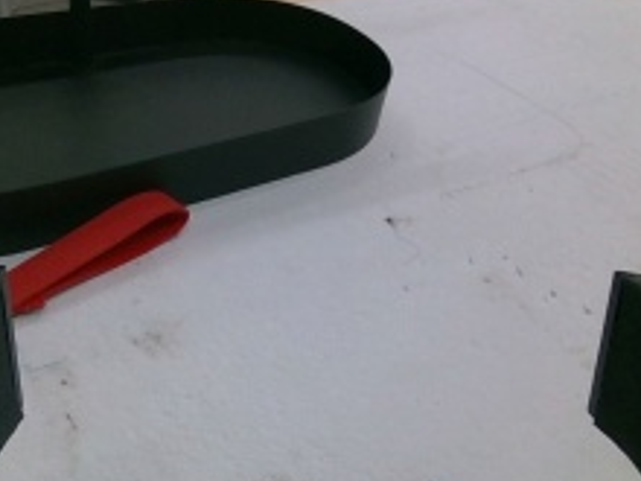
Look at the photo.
pixel column 458, row 106 depth: 40 centimeters
pixel column 138, row 400 depth estimate: 20 centimeters
further back: pixel column 633, row 68 or pixel column 476, row 348: Pixel column 633, row 68
